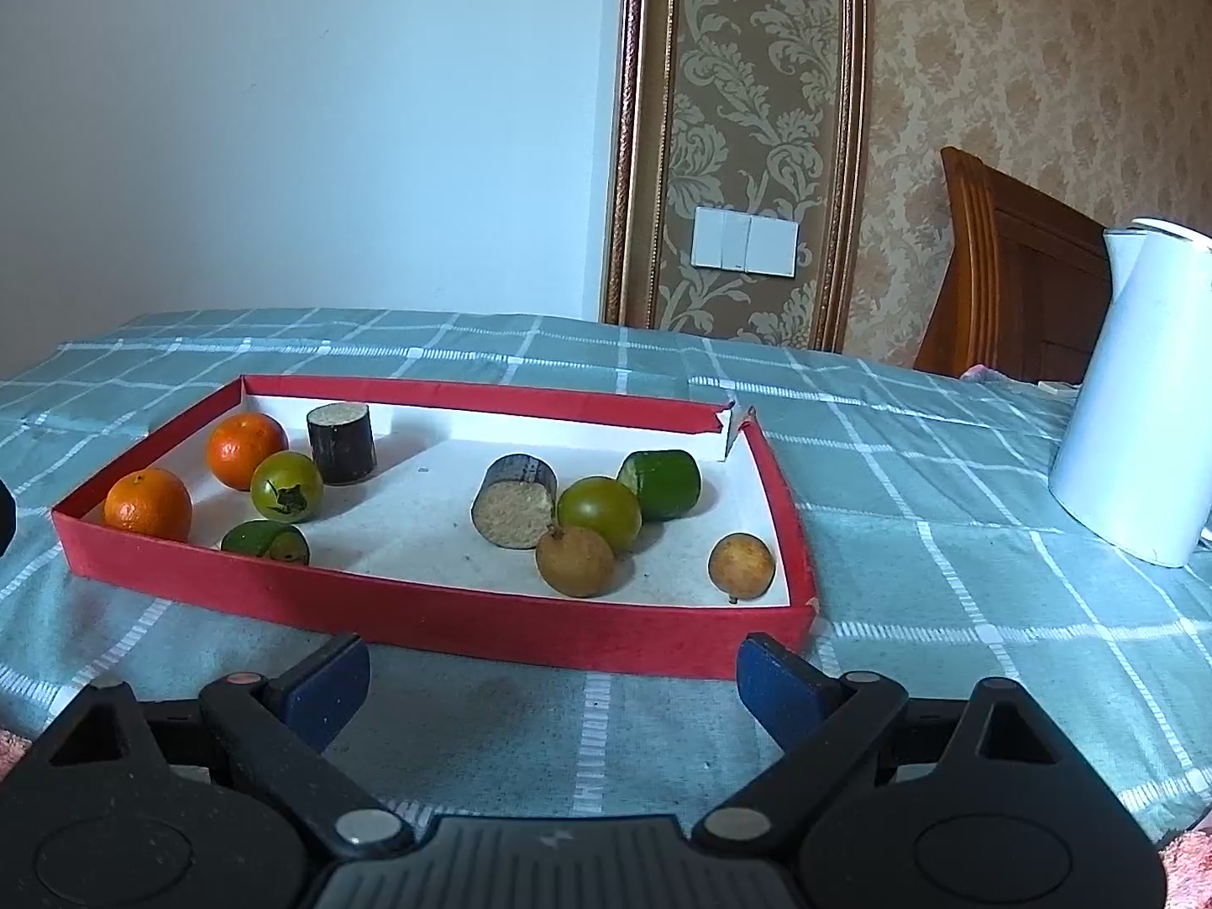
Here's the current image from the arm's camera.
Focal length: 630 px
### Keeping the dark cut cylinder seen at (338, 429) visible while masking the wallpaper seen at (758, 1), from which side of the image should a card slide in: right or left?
Right.

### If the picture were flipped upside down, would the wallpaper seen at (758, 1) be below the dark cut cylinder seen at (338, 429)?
Yes.

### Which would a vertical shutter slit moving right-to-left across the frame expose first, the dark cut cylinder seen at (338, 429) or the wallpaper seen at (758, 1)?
The wallpaper.

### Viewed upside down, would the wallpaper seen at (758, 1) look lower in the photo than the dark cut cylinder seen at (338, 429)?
Yes.

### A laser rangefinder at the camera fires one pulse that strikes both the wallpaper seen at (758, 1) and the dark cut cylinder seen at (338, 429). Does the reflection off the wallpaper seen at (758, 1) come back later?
Yes.

